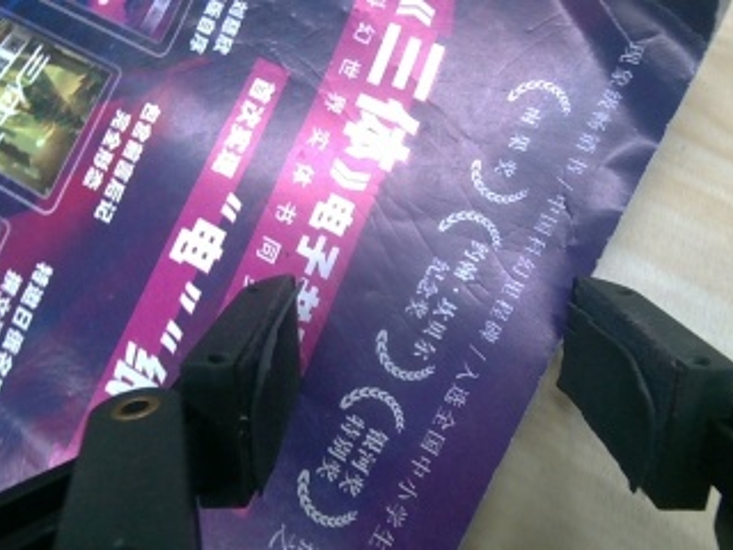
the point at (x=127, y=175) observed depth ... 12.3 cm
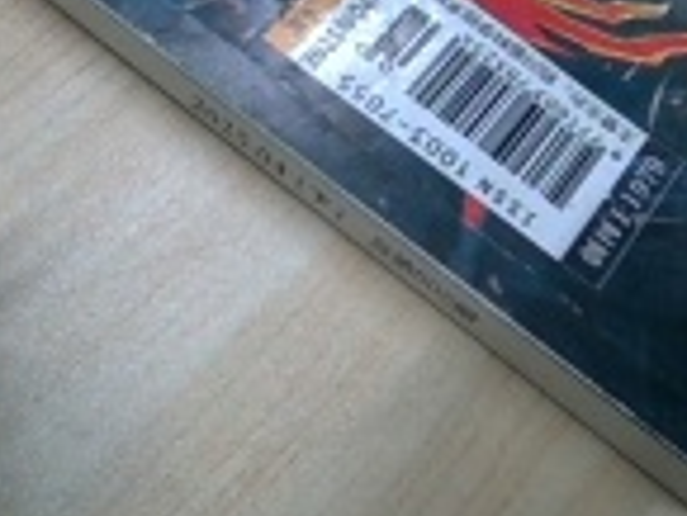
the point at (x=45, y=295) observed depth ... 10.5 cm
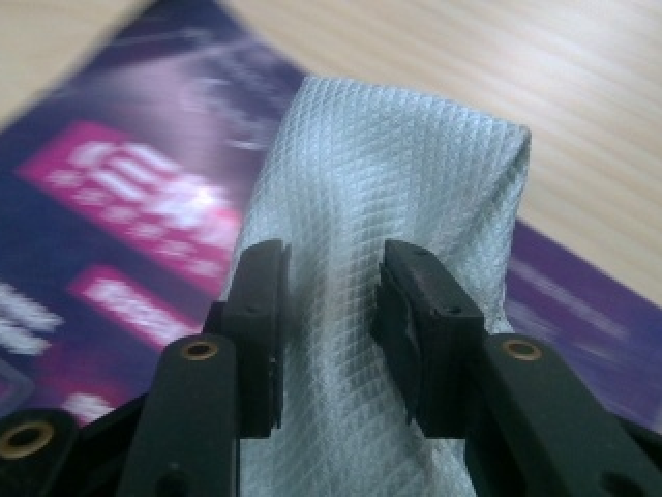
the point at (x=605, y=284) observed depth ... 13.6 cm
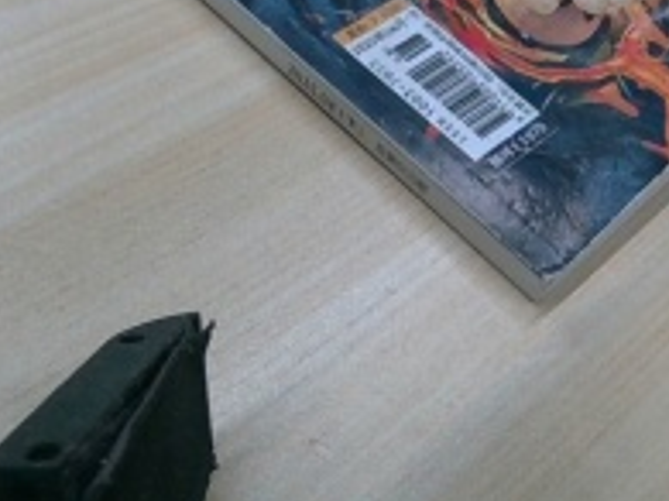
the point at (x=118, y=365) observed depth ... 7.8 cm
